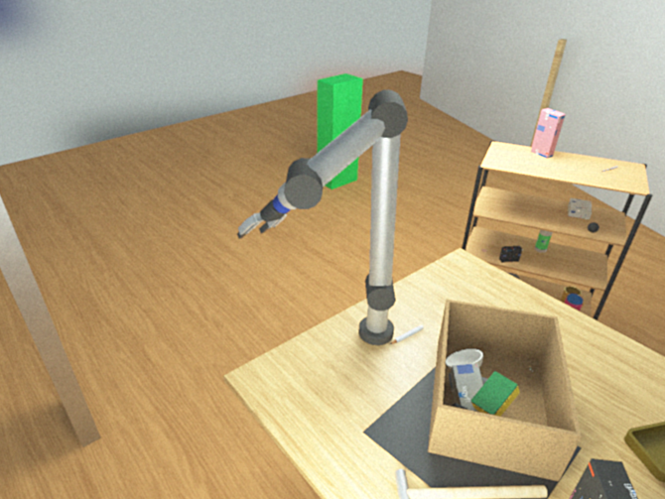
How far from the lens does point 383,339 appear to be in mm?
1502

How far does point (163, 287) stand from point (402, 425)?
1910 millimetres

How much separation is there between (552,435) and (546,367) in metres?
0.328

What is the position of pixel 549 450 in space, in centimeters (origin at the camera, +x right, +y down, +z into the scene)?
(48.4, 45.2, 110.9)

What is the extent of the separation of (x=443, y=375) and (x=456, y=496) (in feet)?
0.876

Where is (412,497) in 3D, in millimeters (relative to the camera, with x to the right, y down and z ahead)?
(178, 556, 1090)

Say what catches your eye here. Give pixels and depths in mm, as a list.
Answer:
- bowl (465, 358): 1407 mm
- hammer (458, 493): 1098 mm

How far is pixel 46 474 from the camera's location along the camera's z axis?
1801mm

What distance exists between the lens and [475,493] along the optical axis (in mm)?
1100

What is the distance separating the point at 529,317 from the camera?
4.598 feet

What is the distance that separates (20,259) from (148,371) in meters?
0.978

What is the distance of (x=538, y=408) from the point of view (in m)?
1.329

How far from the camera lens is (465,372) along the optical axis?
1.262 m

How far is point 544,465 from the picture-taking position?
1140 mm

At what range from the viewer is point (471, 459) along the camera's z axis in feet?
3.898
